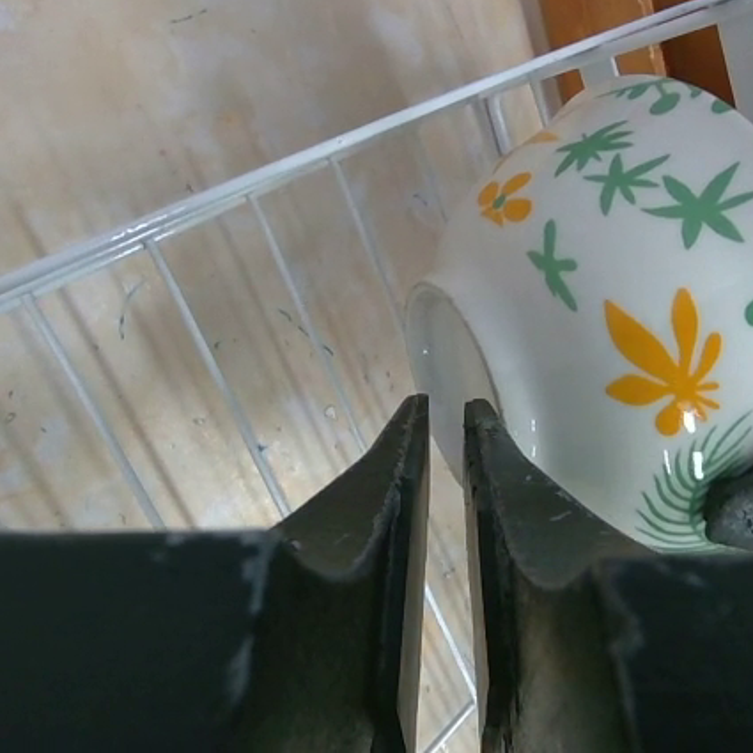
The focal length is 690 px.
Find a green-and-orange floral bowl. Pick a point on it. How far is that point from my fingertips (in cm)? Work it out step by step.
Where the fingertips would meet: at (449, 418), depth ≈ 14.9 cm
Green-and-orange floral bowl: at (642, 291), depth ≈ 12.3 cm
Forward = object depth - fingertip depth = 12.3 - 14.9 = -2.6 cm
Right of the fingertips ≈ 3.4 cm
Down from the fingertips ≈ -2.6 cm
Total distance = √(forward² + right² + down²) = √((-2.6)² + 3.4² + (-2.6)²) = 5.0 cm
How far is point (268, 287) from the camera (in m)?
0.218
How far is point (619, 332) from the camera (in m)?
0.125
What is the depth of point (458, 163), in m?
0.264
